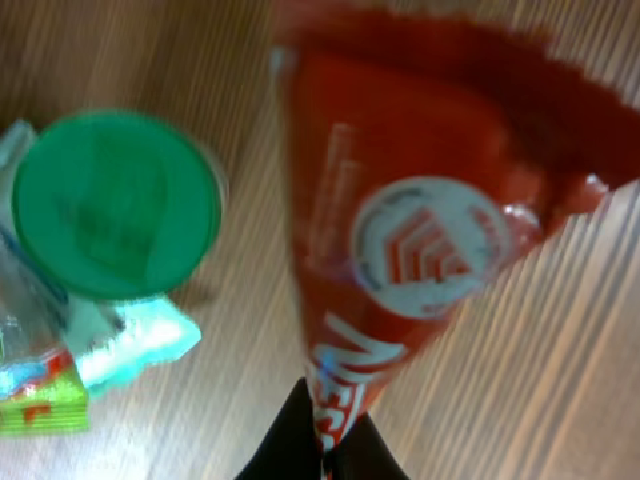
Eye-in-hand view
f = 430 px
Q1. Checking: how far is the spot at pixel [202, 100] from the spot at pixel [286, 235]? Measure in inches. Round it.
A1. Best guess: 3 in.

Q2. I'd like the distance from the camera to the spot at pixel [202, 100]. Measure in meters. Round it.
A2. Somewhere near 0.22 m.

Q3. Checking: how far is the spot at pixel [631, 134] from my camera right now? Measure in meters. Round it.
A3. Depth: 0.26 m.

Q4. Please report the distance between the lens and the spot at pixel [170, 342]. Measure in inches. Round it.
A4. 9 in from the camera.

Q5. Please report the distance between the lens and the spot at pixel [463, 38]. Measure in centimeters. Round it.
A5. 24 cm, roughly.

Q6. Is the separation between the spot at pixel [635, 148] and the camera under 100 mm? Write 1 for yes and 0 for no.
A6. 0

